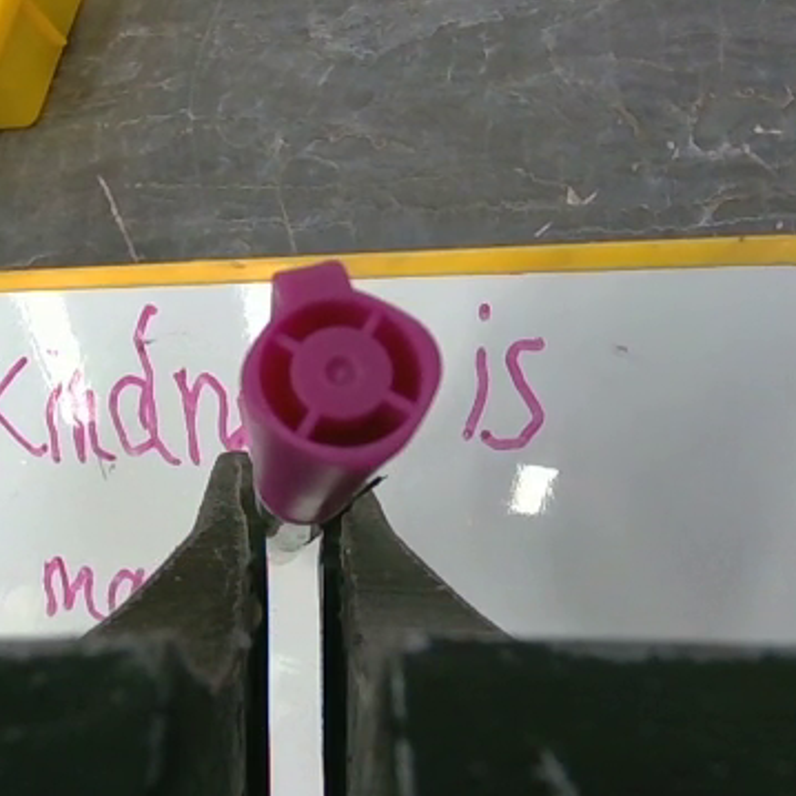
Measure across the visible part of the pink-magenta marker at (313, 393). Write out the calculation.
Actual size ~ 1.3 cm
Opposite edges: (252, 348), (395, 454)
Size in pixels = sqrt((395 - 252)**2 + (454 - 348)**2) = 178 px
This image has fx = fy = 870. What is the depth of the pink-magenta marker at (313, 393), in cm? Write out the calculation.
Distance = focal length * actual size / size in pixels = 870 * 1.3 / 178 = 6.4 cm
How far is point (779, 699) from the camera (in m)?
0.034
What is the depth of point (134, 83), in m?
0.466
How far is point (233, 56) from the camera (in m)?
0.446
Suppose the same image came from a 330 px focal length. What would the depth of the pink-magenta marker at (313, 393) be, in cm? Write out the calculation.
Distance = focal length * actual size / size in pixels = 330 * 1.3 / 178 = 2.4 cm
